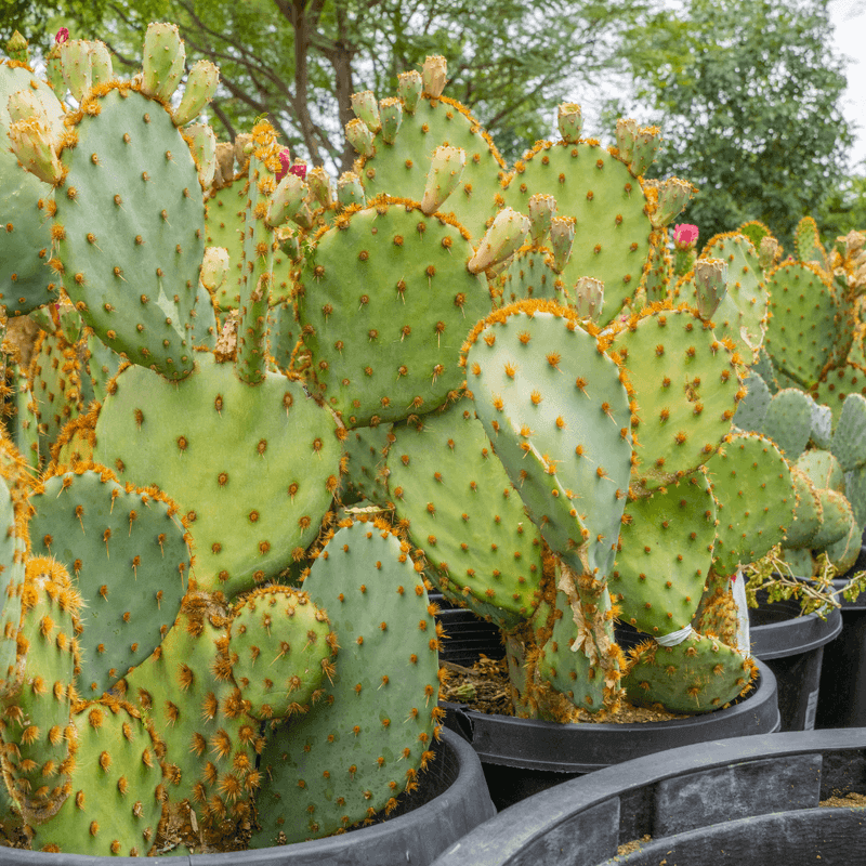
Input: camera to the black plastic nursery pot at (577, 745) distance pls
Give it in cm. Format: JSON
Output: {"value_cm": 139.8}
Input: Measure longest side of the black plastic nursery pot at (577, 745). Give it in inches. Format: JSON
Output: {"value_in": 13.4}
